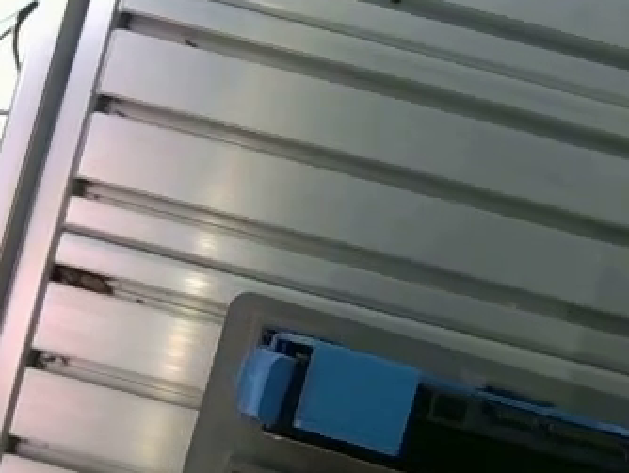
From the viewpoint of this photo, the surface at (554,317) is 34 centimetres away.
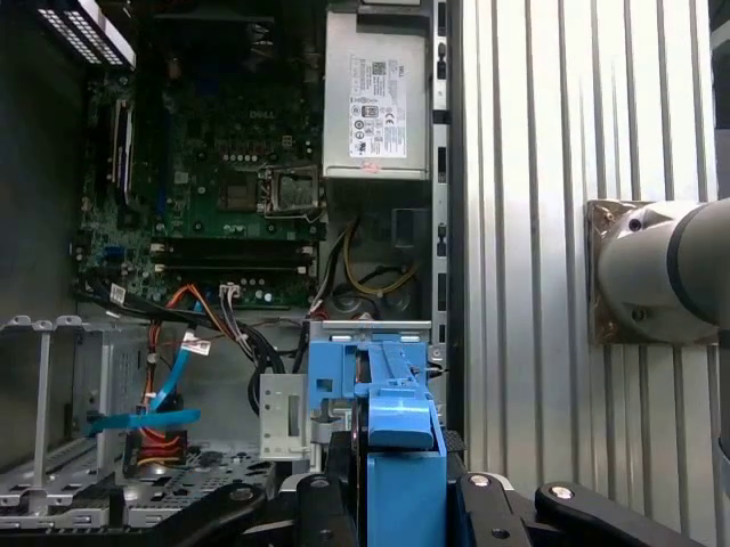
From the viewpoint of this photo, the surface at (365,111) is 34 centimetres away.
